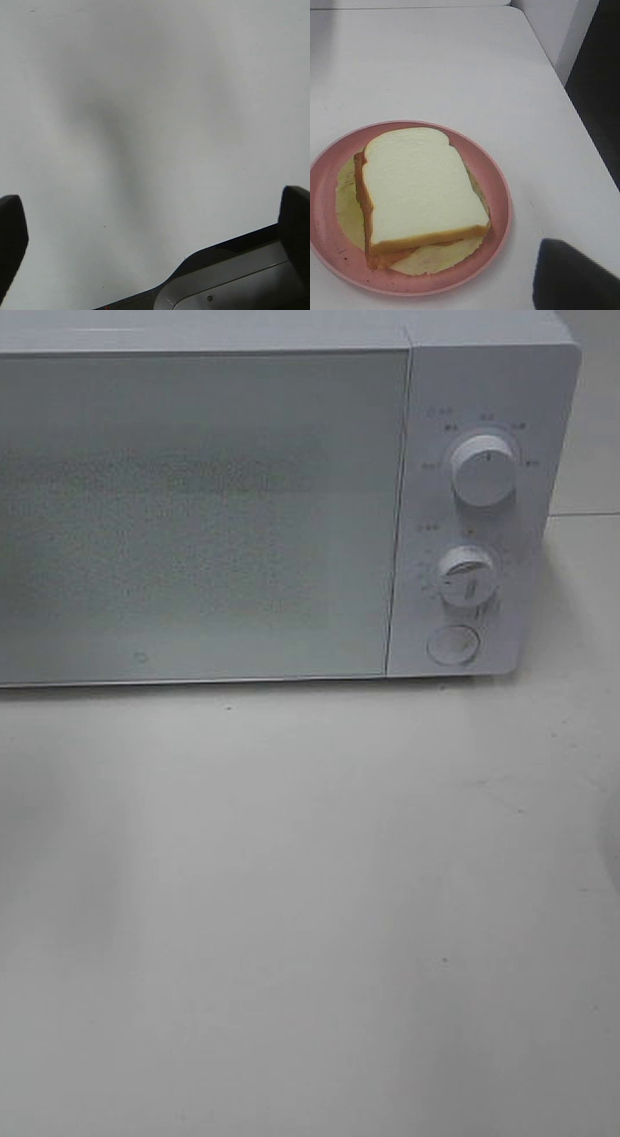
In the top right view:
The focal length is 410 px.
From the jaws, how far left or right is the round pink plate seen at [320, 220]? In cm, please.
Left 8.3 centimeters.
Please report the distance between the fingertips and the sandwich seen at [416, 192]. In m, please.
0.252 meters.
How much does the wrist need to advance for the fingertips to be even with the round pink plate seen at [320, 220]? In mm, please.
252 millimeters.
